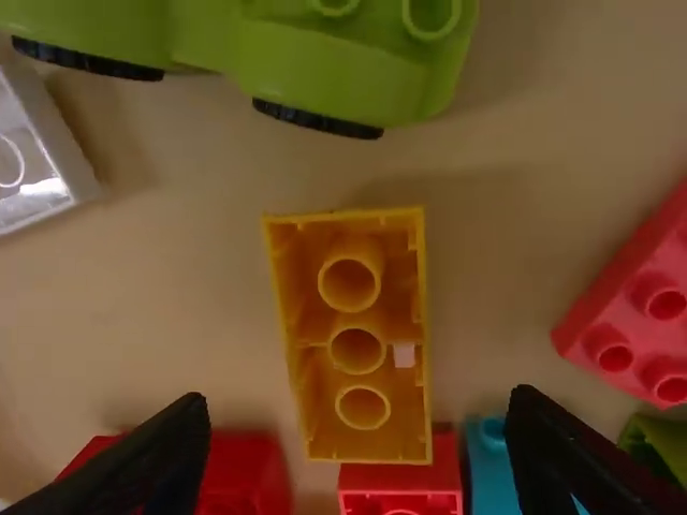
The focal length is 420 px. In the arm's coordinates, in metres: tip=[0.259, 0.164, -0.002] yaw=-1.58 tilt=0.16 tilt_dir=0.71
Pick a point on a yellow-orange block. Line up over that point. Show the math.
Yellow-orange block: at (356, 336)
Where the gripper would land: (357, 395)
Offset right in the image ≈ -0.001 m
Offset up in the image ≈ 0.013 m
Image right, in the arm's axes = (cos(yaw), sin(yaw)) = (cos(-1.58), sin(-1.58)) = (-0.009, -1.000)
Image up, in the arm's axes = (-sin(yaw), cos(yaw)) = (1.000, -0.009)
Move = offset right × image right + offset up × image up = -0.001 × (-0.009, -1.000) + 0.013 × (1.000, -0.009) = (0.013, 0.001) m
New position = tip + move = (0.259, 0.164) + (0.013, 0.001) = (0.272, 0.165) m
Length of the move = √(0.013² + 0.001²) = 0.013 m
Lined up before moving (within 0.02 m)? 0.013 < 0.02, so yes
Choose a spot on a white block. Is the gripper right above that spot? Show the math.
White block: at (38, 161)
Where the gripper would land: (357, 395)
Offset right in the image ≈ -0.081 m
Offset up in the image ≈ 0.053 m
Image right, in the arm's axes = (cos(yaw), sin(yaw)) = (cos(-1.58), sin(-1.58)) = (-0.009, -1.000)
Image up, in the arm's axes = (-sin(yaw), cos(yaw)) = (1.000, -0.009)
Move = offset right × image right + offset up × image up = -0.081 × (-0.009, -1.000) + 0.053 × (1.000, -0.009) = (0.054, 0.081) m
New position = tip + move = (0.259, 0.164) + (0.054, 0.081) = (0.313, 0.245) m
Length of the move = √(0.054² + 0.081²) = 0.097 m
Lined up (within 0.02 m)? 0.097 ≥ 0.02, so no
